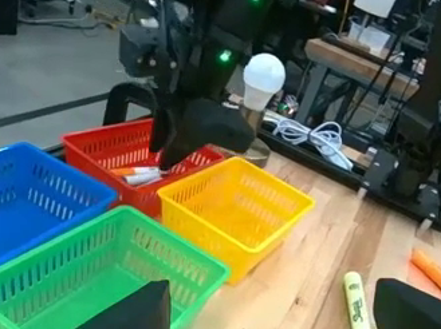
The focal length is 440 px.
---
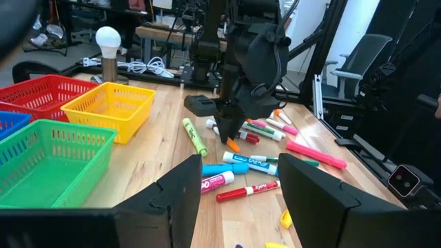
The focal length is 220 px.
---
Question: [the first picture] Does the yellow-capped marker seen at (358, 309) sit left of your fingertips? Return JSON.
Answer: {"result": false}

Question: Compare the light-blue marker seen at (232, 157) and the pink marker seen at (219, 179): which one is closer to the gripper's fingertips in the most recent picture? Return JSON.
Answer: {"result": "pink marker"}

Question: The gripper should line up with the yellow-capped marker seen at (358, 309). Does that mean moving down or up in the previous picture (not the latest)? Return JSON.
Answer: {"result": "down"}

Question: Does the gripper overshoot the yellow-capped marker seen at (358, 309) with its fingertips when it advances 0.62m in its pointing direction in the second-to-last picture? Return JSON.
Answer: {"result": true}

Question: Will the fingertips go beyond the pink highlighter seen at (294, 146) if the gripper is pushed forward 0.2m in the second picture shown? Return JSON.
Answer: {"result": false}

